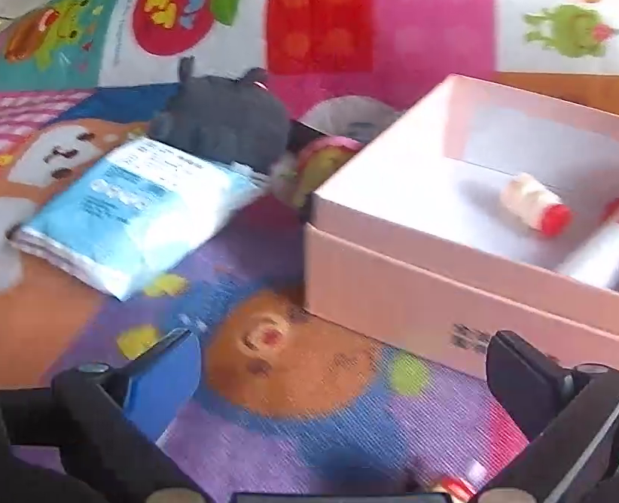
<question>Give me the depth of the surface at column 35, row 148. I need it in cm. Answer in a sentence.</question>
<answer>The surface at column 35, row 148 is at a depth of 44 cm.</answer>
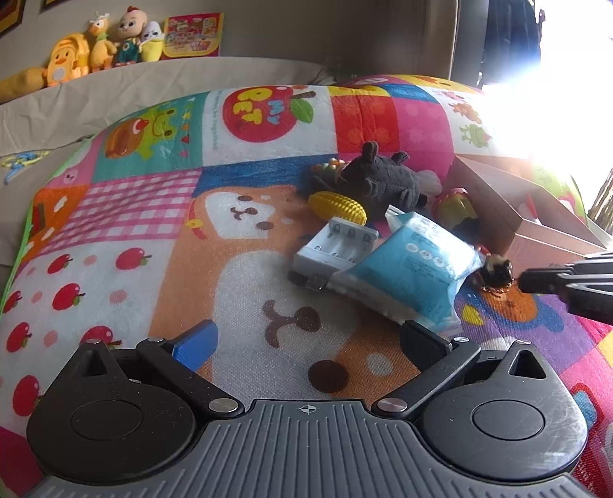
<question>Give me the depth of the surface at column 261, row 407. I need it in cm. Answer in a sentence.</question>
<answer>The surface at column 261, row 407 is at a depth of 6 cm.</answer>
